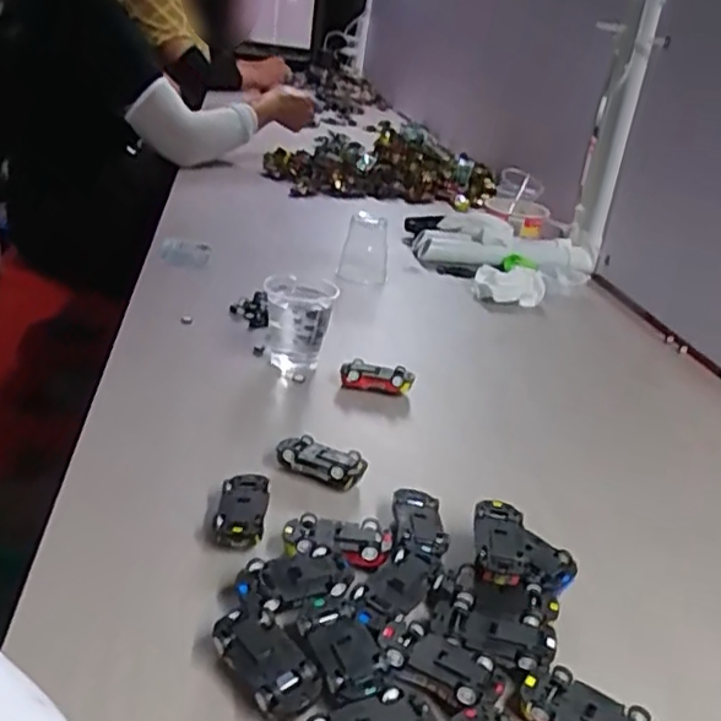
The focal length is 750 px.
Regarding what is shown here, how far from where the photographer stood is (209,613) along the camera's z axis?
40.5cm

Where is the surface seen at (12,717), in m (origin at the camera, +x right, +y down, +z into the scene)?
(-0.129, 0.132, 0.279)

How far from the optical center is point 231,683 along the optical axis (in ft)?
1.19

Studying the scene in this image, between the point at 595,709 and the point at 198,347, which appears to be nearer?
the point at 595,709

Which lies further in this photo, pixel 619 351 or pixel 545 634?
pixel 619 351

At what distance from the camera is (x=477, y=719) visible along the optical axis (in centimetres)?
34.4

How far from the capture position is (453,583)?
42.3 cm

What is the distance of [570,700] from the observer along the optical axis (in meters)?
0.36

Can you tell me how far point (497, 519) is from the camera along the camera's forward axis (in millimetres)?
461

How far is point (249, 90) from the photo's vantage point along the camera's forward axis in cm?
221.4

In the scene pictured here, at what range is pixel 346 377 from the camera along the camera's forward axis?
2.124 feet

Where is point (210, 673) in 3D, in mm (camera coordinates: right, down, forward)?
(-74, 155, 372)

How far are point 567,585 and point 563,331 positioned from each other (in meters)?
0.46

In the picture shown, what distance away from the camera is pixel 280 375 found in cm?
66.3

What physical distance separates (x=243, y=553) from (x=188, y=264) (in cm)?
53.9

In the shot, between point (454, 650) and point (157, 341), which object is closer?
point (454, 650)

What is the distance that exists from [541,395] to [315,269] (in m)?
0.37

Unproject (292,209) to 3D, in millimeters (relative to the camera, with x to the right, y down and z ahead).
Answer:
(-108, -240, 1193)

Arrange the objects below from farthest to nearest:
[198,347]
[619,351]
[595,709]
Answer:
[619,351], [198,347], [595,709]

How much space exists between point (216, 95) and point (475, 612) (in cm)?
191.3

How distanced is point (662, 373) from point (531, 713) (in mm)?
506

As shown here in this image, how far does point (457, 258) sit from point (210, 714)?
0.73 m

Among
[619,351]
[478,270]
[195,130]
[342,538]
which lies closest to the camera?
[342,538]
